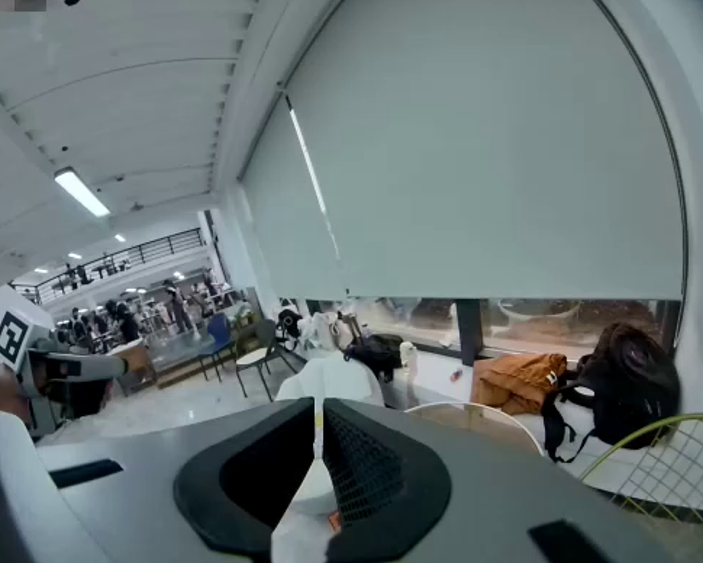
**The surface at (276, 163) and the surface at (210, 157): which of them is farther from the lens? Tell me briefly.**
the surface at (210, 157)

**the surface at (439, 306) further than 2m from cam**
No

**How far from the camera would you say the surface at (263, 154) is? Report lengths in m. Tell me briefly.**
Estimated at 2.07m.

**Taking depth into account, what's the distance between the surface at (439, 306) and the surface at (415, 386)? Report lengths in m. Tell me briefly.**
Somewhere around 0.79m.

**What's the straight distance from the surface at (318, 90) over to the surface at (210, 157)? Report lengths in m. Tell me briefly.**
Looks like 2.20m.

**The surface at (415, 386) and the surface at (383, 322): which one is nearer to the camera? Answer in a sentence.**
The surface at (415, 386) is in front.

